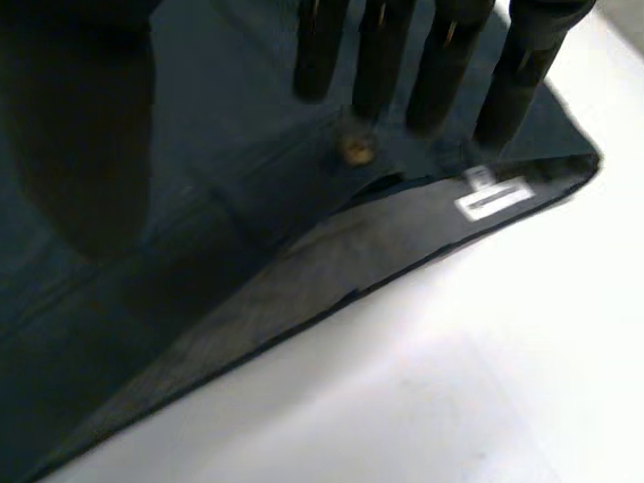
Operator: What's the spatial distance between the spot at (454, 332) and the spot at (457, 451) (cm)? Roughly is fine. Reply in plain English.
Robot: The spot at (457, 451) lies at a distance from the spot at (454, 332) of about 6cm.
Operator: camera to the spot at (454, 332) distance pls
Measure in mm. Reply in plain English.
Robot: Seen from the camera, the spot at (454, 332) lies at a depth of 229mm.
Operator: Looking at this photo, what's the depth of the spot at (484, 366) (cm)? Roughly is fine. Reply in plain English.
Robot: The estimated depth of the spot at (484, 366) from the camera is 22cm.
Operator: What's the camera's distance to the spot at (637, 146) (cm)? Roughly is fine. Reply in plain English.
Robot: From the viewpoint of this photo, the spot at (637, 146) is 45cm away.
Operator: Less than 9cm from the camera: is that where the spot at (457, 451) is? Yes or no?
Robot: No.
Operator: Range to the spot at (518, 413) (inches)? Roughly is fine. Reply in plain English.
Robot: Relative to the camera, the spot at (518, 413) sits at a depth of 9in.
